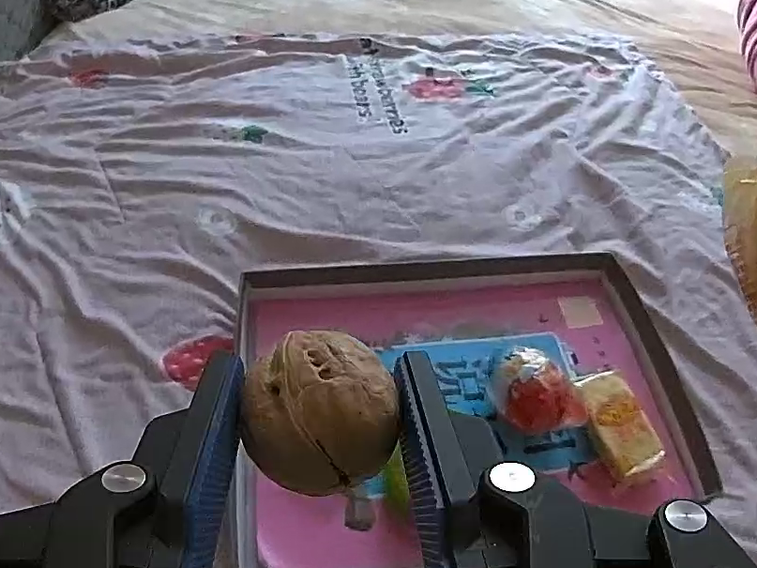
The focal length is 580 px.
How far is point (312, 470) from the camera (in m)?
0.101
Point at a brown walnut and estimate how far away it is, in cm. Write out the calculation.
Pixel: (320, 412)
Edge pixels: (241, 394), (396, 446)
Apparent size = √((396 - 241)² + (446 - 394)²) = 163 px
Actual size ≈ 3.1 cm
Depth = focal length · actual size / apparent size = 580 · 3.1 / 163 = 11.0 cm
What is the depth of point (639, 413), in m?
0.326
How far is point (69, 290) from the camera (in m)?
0.442
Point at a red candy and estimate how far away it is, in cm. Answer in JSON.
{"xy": [536, 393], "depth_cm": 32.3}
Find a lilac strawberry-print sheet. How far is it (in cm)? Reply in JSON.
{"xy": [240, 176], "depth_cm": 55.4}
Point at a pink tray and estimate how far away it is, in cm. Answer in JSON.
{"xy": [643, 316], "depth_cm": 39.4}
